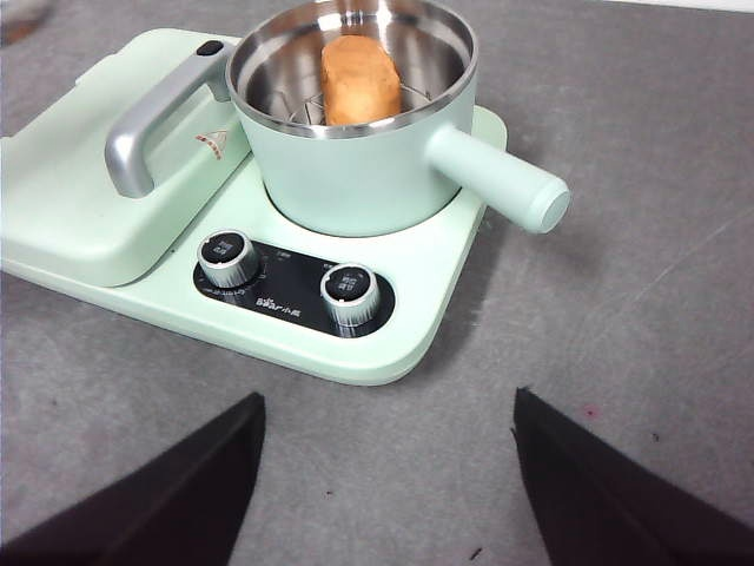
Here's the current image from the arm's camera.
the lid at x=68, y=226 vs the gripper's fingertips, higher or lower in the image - higher
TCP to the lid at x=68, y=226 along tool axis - 22.1 centimetres
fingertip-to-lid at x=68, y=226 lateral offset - left by 20.0 centimetres
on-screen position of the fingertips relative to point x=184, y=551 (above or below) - above
